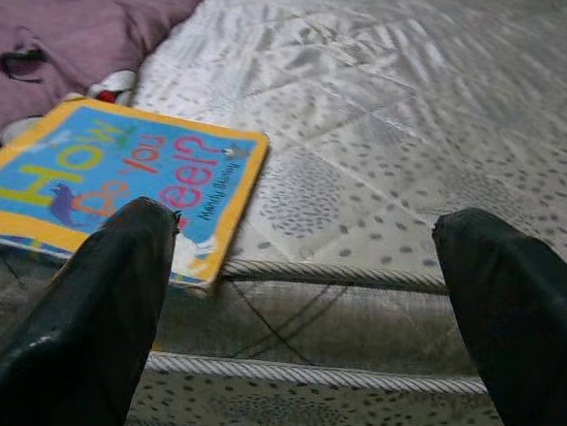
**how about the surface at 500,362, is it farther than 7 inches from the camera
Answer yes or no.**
No.

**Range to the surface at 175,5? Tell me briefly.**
The depth is 22.8 inches.

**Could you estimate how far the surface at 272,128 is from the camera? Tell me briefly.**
About 14.8 inches from the camera.

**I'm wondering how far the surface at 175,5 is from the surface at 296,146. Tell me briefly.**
Looks like 14.9 inches.

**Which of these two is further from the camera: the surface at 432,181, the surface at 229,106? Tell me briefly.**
The surface at 229,106 sits farther back.

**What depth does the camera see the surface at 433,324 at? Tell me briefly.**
It's 9.8 inches away.

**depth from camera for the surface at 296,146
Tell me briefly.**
I'd say 14.0 inches.

